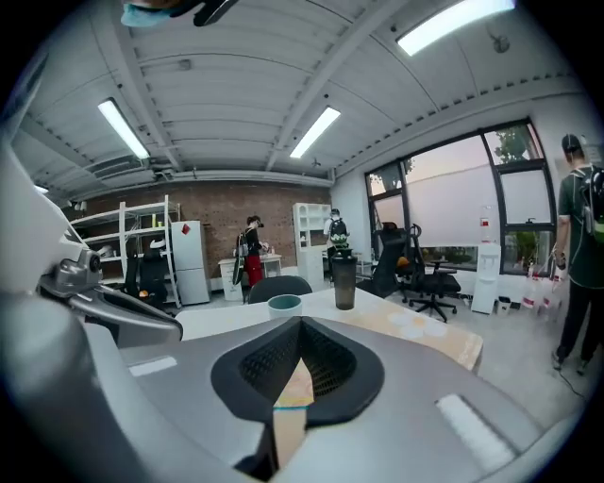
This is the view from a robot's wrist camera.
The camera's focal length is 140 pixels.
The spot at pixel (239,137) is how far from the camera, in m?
The depth is 1.973 m.
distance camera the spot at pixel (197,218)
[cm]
Looks like 259.8 cm.
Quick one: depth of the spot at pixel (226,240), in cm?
It's about 288.0 cm away.
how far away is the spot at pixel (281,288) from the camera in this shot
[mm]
965 mm.
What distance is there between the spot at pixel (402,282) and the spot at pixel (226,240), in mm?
I get 3481 mm.
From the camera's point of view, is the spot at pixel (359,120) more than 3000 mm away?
No.
